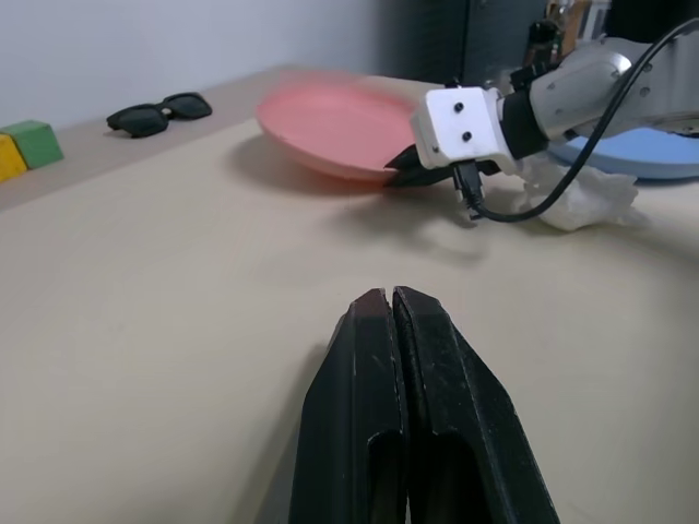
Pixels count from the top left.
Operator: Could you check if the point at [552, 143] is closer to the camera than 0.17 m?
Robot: Nope
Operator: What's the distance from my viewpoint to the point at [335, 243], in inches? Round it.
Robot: Approximately 12 in
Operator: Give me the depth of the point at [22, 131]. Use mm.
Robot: Approximately 456 mm
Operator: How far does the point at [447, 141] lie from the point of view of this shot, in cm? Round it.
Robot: Approximately 27 cm
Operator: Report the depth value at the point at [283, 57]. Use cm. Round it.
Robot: Approximately 84 cm
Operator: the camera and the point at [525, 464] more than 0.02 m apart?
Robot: Yep
